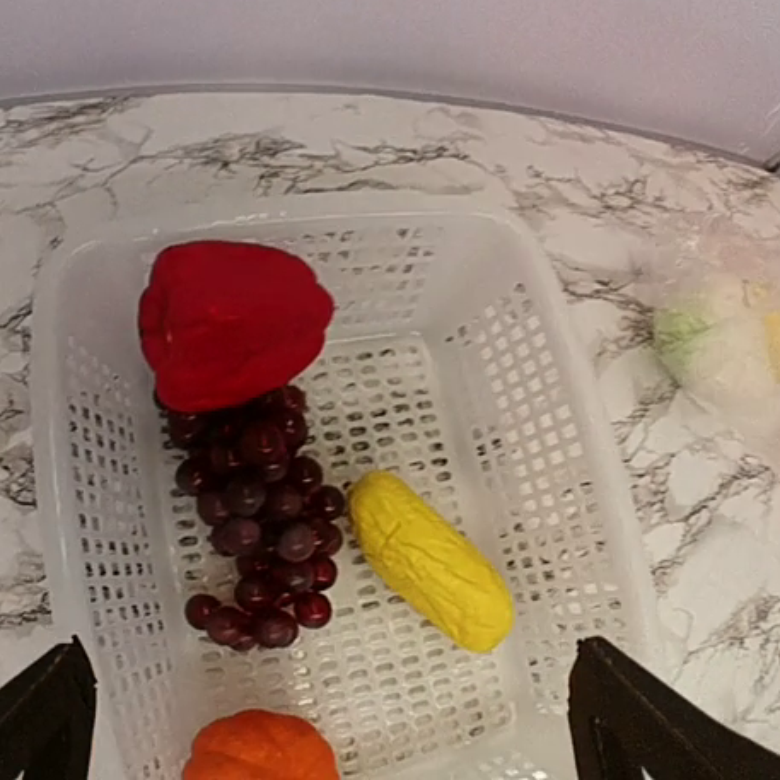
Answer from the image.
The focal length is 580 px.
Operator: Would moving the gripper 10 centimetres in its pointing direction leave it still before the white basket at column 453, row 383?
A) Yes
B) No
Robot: A) Yes
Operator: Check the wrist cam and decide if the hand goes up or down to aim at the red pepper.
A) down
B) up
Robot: B) up
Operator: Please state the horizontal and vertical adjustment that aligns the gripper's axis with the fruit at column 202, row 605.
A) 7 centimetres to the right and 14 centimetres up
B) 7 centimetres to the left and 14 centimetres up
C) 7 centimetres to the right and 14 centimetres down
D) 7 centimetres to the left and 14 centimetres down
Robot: D) 7 centimetres to the left and 14 centimetres down
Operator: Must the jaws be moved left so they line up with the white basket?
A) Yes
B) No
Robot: B) No
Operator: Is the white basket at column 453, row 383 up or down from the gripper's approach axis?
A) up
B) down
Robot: B) down
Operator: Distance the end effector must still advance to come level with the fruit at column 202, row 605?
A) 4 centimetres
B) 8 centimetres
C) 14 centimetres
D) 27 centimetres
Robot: C) 14 centimetres
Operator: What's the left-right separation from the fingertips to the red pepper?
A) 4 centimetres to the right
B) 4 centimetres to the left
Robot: B) 4 centimetres to the left
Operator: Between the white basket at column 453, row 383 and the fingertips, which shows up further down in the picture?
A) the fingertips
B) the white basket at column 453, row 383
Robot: A) the fingertips
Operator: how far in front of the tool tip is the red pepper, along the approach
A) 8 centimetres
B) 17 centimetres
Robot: B) 17 centimetres
